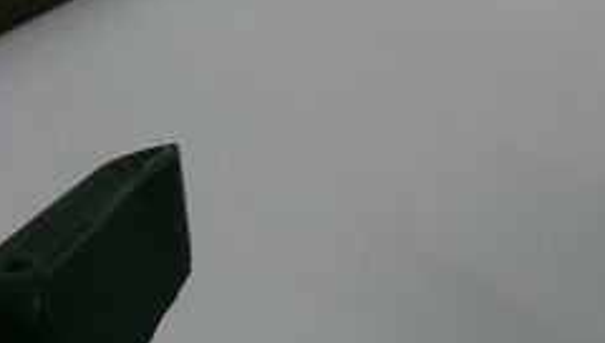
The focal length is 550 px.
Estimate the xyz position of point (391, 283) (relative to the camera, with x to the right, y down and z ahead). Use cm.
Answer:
(3.7, 4.6, 22.7)

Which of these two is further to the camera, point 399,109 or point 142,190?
point 399,109

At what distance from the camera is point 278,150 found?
11.46 inches

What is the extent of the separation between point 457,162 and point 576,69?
0.097 meters

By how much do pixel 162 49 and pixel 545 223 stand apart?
0.269m

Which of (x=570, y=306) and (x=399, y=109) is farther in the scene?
(x=399, y=109)

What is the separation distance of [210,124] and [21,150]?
0.108 meters

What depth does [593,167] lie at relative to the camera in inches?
9.44

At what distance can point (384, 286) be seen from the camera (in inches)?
8.90

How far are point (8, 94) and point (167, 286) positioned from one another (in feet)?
1.100

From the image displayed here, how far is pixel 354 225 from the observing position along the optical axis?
0.250 metres

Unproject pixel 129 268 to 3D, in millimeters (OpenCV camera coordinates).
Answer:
(-23, 13, 80)

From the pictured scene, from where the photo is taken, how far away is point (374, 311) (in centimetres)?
22.0

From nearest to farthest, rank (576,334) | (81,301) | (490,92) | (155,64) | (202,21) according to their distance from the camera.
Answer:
(81,301) < (576,334) < (490,92) < (155,64) < (202,21)

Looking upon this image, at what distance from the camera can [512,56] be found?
0.302 metres

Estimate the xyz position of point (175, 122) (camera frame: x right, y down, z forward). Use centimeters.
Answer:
(-7.1, -2.8, 32.4)

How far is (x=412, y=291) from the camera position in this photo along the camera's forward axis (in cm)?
22.2

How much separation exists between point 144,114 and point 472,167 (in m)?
0.192

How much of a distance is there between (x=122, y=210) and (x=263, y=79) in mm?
263

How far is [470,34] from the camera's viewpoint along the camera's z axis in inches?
12.75

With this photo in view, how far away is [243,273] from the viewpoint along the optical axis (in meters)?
0.246

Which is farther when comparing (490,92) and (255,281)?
(490,92)

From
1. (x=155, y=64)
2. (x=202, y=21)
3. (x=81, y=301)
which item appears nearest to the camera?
(x=81, y=301)
